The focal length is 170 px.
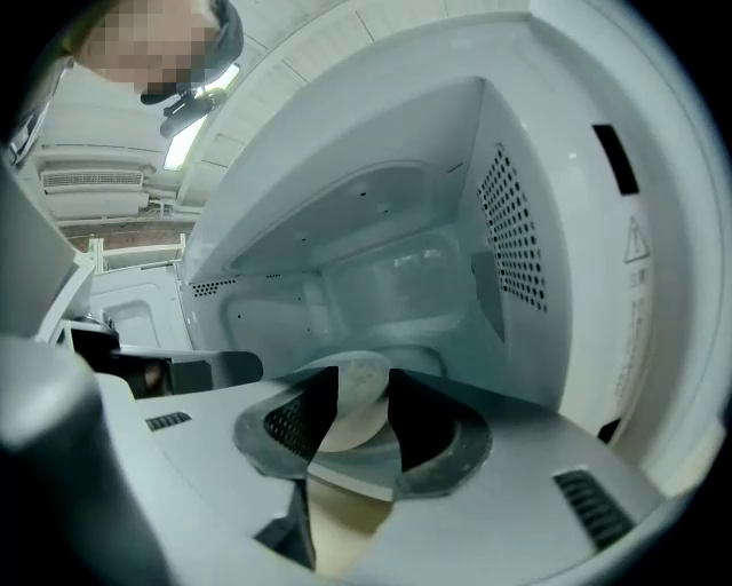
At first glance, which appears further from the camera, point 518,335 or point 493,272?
point 493,272

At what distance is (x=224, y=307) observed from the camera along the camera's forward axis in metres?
0.19

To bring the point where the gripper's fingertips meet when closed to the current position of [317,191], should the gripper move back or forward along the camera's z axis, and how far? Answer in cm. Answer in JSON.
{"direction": "back", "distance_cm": 2.8}

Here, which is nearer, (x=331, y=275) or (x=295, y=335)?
(x=295, y=335)

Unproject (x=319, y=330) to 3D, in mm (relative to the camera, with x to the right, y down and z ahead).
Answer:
(-91, 84, 352)

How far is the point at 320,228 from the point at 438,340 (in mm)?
231

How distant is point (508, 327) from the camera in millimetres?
89

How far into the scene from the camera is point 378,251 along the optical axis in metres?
0.31

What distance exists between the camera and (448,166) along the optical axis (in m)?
0.08

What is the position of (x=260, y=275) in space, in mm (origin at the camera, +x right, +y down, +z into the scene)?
(-154, -22, 237)

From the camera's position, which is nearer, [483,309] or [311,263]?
[483,309]

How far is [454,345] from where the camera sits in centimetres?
22.0

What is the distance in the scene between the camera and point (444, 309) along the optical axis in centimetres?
28.7

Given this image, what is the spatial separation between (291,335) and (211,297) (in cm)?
15.0

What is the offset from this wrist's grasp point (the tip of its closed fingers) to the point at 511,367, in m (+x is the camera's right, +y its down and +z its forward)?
(0.102, -0.003, -0.022)

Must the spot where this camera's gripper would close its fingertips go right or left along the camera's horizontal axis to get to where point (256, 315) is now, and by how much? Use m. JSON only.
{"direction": "left", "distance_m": 0.153}

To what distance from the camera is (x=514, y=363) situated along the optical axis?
0.08 m

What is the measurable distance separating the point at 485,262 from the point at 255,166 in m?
0.17

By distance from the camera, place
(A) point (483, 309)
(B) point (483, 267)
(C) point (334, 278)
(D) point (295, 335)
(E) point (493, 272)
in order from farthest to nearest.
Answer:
(C) point (334, 278), (D) point (295, 335), (A) point (483, 309), (B) point (483, 267), (E) point (493, 272)

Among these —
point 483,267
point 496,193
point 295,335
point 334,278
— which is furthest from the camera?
point 334,278

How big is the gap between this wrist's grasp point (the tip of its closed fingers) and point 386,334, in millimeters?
236

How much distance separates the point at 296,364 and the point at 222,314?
0.15 metres

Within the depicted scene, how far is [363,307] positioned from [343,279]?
7.0 centimetres

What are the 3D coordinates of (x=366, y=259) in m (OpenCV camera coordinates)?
(0.007, -0.059, 0.327)

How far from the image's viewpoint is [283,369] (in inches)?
9.89

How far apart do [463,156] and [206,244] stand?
180mm

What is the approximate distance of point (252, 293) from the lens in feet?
0.75
